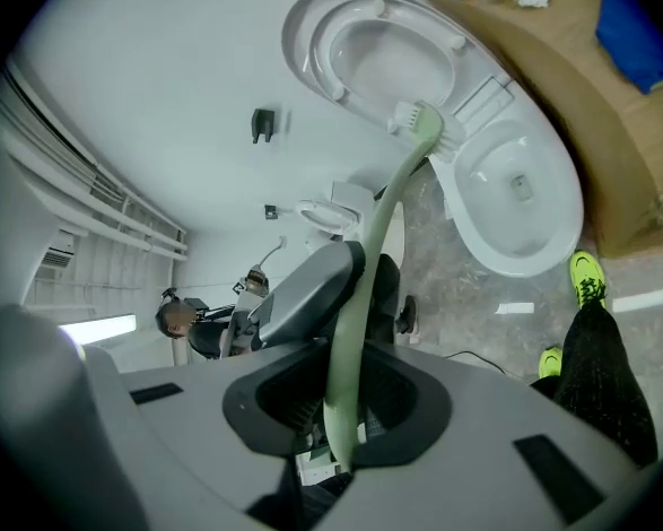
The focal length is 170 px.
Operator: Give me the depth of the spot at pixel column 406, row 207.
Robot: 1.28m
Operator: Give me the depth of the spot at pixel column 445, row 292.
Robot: 0.92m
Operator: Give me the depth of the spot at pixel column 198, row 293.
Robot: 2.60m
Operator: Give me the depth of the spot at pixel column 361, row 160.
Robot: 1.11m
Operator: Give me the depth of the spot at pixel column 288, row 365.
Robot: 0.07m
